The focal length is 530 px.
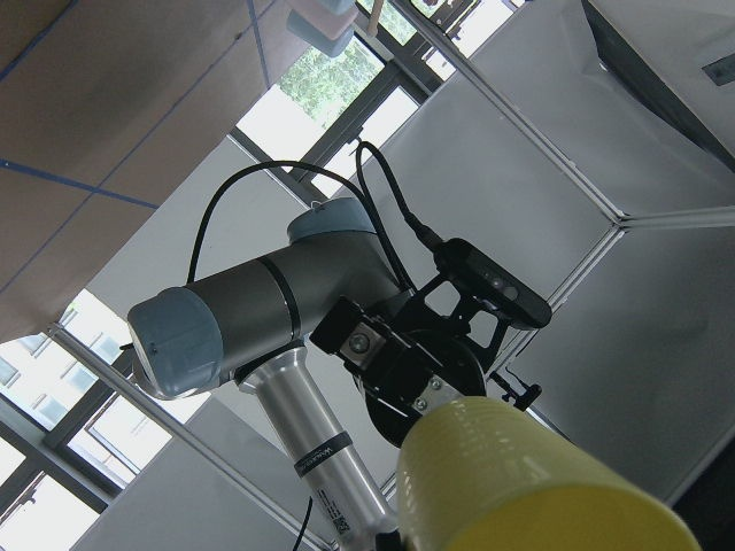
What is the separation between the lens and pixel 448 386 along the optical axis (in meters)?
0.375

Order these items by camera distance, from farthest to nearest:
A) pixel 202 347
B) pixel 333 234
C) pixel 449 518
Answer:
pixel 333 234
pixel 202 347
pixel 449 518

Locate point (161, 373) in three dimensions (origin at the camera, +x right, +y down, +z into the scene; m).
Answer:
(-0.153, 0.070, 0.395)

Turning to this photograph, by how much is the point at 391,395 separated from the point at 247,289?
14.4cm

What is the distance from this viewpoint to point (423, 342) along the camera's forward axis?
0.399m

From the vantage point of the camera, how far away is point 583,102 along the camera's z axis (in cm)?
287.6

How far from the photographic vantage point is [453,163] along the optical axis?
106.14 inches

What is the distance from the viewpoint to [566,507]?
150mm

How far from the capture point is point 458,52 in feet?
4.404

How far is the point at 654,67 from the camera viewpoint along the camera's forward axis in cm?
280.7

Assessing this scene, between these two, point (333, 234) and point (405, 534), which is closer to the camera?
point (405, 534)

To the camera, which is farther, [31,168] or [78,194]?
[78,194]

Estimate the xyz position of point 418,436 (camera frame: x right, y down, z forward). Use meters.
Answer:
(0.018, 0.057, 0.193)

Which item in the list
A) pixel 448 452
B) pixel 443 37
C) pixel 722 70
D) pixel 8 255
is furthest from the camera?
pixel 722 70

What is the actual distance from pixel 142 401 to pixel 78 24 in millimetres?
949

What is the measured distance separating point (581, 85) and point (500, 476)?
3.144 m

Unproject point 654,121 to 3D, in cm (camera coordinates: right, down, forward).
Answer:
(156.9, -86.6, 292.5)

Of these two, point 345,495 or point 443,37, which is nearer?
point 345,495

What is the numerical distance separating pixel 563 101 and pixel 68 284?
2590 mm

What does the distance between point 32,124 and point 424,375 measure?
0.540 m

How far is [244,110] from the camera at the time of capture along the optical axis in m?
1.262

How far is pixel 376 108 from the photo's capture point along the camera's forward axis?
9.153 ft

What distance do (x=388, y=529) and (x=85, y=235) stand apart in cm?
76.6
